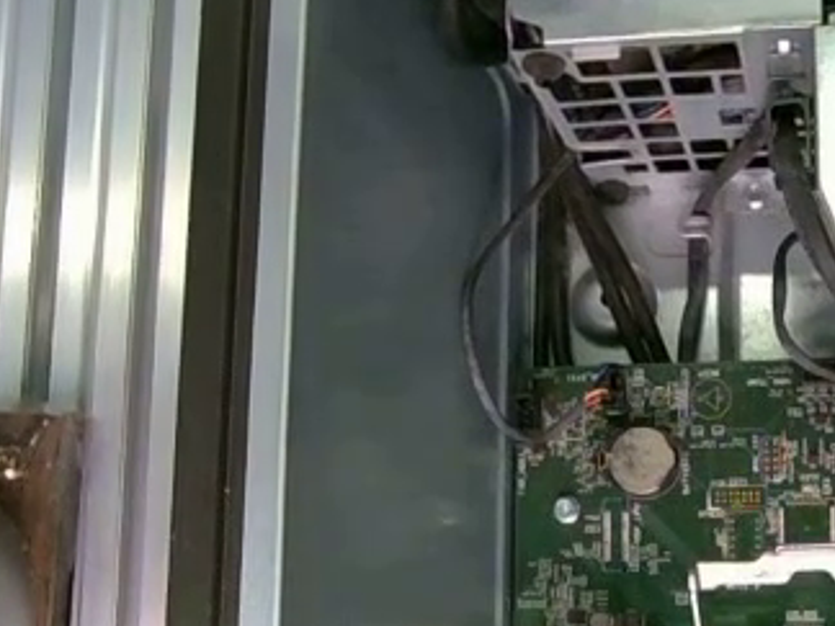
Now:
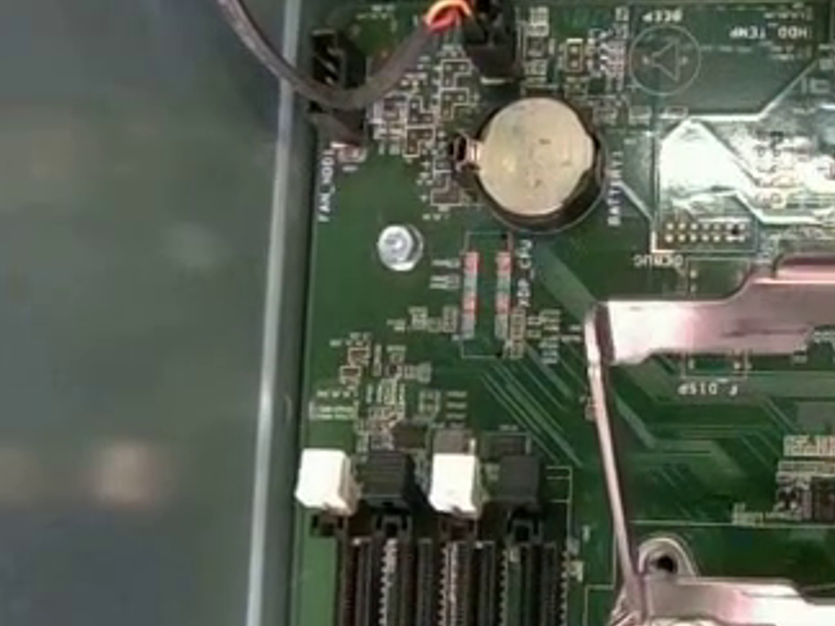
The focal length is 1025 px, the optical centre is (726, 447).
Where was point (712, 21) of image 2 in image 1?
[737, 376]
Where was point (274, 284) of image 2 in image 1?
[499, 535]
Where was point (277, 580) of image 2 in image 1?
out of view
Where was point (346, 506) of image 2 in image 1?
out of view
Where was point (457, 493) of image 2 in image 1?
out of view
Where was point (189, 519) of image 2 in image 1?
out of view
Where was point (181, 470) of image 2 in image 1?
out of view
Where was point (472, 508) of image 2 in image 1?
out of view
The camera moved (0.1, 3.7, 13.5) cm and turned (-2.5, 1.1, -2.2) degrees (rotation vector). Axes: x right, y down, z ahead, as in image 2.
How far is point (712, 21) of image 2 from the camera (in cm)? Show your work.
In image 1: (737, 376)
Lens distortion: small
Corrected for the turn = (737, 376) rotated by (2.5, -1.1, 2.2) degrees = (721, 331)
Shift in y = 331 - 21 = 310 px
Pixels from centre = 331 - 447 = -116 px
Depth = (focal length × move down - pixels from centre × move ahead) / shift = (1025 × 3.7 - (-116) × 13.5) / 310 = (3792.5 - (-1566)) / 310 = 5358.5 / 310 = 17.3 cm
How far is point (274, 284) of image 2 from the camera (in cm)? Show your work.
In image 1: (499, 535)
Lens distortion: small
Corrected for the turn = (499, 535) rotated by (2.5, -1.1, 2.2) degrees = (477, 481)
Shift in x = 477 - 274 = 203 px
Pixels from centre = 477 - 726 = -249 px
Depth = (focal length × move right - pixels from centre × move ahead) / shift = (1025 × 0.1 - (-249) × 13.5) / 203 = (102.5 - (-3361.5)) / 203 = 3464 / 203 = 17.1 cm
